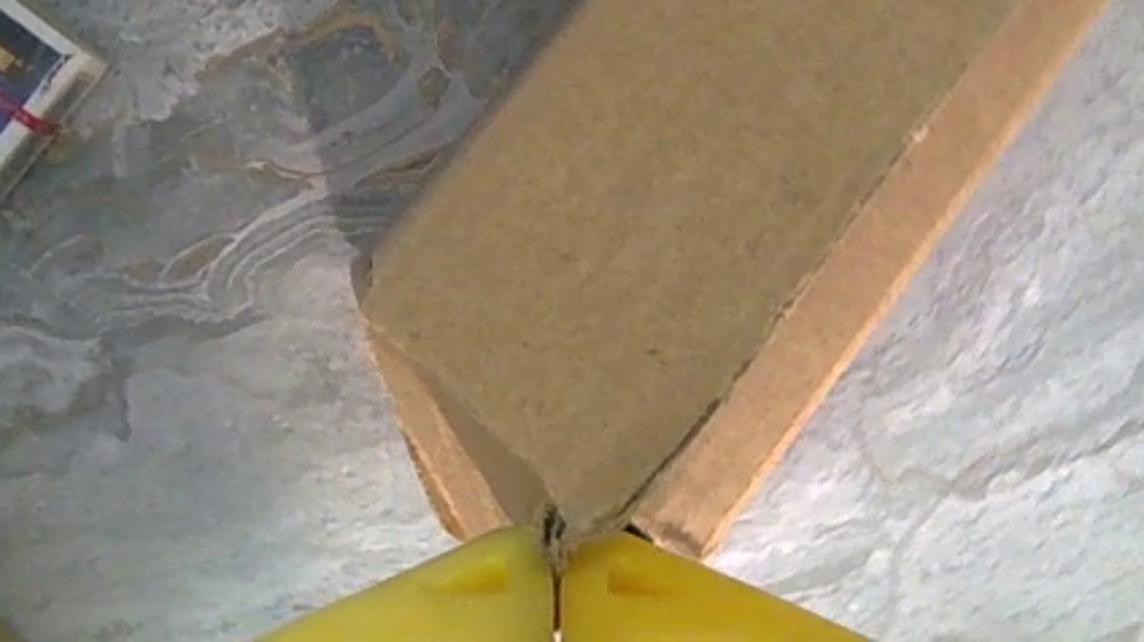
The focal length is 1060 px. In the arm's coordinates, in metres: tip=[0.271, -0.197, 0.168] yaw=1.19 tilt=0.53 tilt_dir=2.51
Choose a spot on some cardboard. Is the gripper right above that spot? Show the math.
Cardboard: pixel (616, 303)
Going straight down, the gripper lands at: (455, 384)
Error right in the image ≈ 0.007 m
Error up in the image ≈ 0.025 m
Image right, in the arm's axes = (cos(yaw), sin(yaw)) = (cos(1.19), sin(1.19)) = (0.372, 0.928)
Image up, in the arm's axes = (-sin(yaw), cos(yaw)) = (-0.928, 0.372)
Move = error right × image right + error up × image up = 0.007 × (0.372, 0.928) + 0.025 × (-0.928, 0.372) = (-0.021, 0.016) m
New position = tip + move = (0.271, -0.197) + (-0.021, 0.016) = (0.250, -0.181) m
Length of the move = √((-0.021)² + 0.016²) = 0.026 m
Lined up (within 0.02 m)? 0.026 ≥ 0.02, so no
